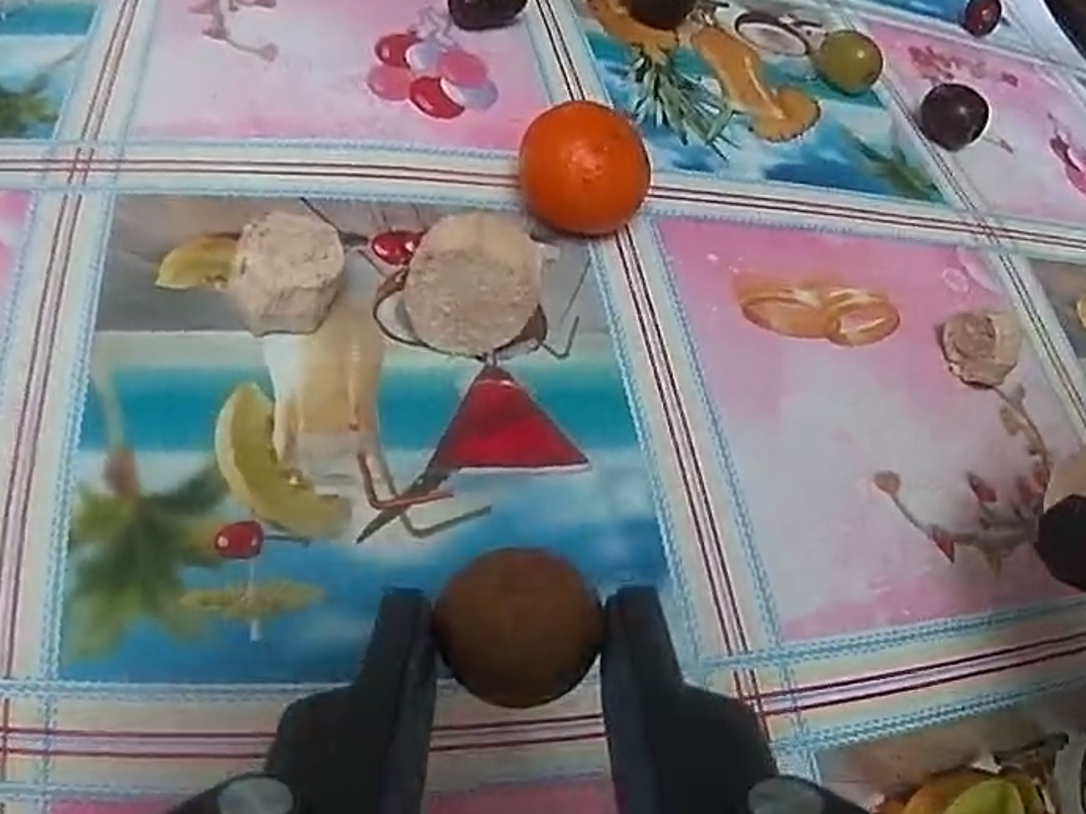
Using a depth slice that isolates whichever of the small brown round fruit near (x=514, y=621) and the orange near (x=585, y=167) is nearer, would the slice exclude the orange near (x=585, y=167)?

yes

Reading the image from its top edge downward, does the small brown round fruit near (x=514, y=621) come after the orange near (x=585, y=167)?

yes

